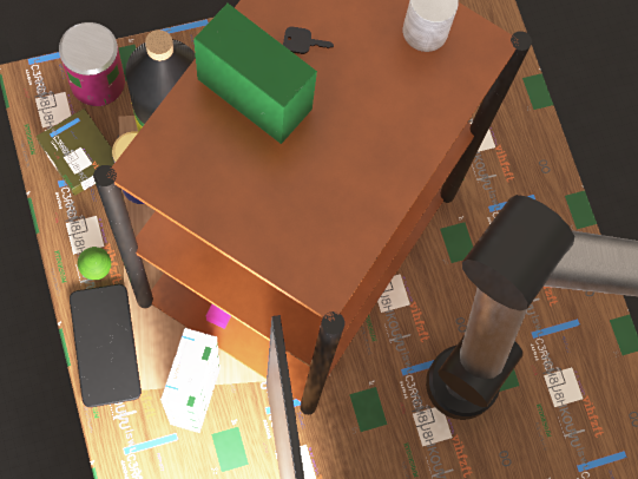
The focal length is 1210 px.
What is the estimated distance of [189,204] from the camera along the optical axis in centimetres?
113.7

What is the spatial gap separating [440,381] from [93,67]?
59.7 cm

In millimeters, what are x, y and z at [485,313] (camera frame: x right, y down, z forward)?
(165, 73, 1200)

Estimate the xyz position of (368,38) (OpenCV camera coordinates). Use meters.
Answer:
(0.049, -0.199, 1.198)

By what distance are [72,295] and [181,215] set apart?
1.622 ft

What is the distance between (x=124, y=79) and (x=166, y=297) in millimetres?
311

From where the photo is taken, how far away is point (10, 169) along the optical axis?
91.77 inches

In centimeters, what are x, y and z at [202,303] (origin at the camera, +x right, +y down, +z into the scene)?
(-15.2, 8.4, 158.7)

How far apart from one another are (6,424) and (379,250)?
1262mm

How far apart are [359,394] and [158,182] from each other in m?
0.539

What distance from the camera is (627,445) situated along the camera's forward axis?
1.571m

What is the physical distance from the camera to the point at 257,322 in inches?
52.98

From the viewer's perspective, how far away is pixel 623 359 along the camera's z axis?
1.605m

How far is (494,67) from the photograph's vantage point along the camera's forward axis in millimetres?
1196

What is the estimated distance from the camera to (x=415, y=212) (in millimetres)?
1394

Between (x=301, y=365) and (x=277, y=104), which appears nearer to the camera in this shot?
(x=277, y=104)

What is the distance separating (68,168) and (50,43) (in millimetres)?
672

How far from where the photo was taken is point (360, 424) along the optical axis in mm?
1560

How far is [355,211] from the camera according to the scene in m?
1.144
